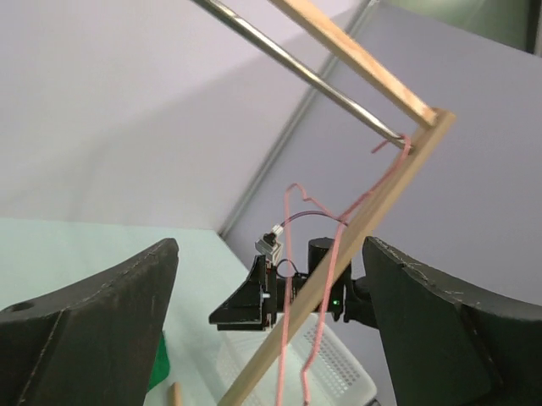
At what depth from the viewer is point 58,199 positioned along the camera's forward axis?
771mm

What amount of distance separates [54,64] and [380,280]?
28.26 inches

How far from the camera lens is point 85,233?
2.688 ft

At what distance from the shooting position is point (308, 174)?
108.8 cm

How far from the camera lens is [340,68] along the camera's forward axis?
3.462 ft

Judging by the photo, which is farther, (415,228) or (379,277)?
(415,228)

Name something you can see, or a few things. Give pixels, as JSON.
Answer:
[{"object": "hanger", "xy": [340, 231]}]

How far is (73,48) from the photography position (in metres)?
0.609

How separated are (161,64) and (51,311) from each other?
0.773 meters

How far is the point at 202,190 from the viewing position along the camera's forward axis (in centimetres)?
106.9

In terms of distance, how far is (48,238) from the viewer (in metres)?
0.735

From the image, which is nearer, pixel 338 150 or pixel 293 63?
pixel 293 63

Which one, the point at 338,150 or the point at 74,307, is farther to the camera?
the point at 338,150

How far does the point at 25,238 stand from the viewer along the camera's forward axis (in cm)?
69.6

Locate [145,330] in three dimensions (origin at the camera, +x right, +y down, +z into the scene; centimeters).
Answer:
(-4.3, 4.2, 11.0)

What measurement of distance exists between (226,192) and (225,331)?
1.960ft

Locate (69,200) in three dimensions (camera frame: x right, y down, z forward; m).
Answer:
(-0.491, -0.014, 0.790)

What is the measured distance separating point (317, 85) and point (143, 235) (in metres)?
0.816
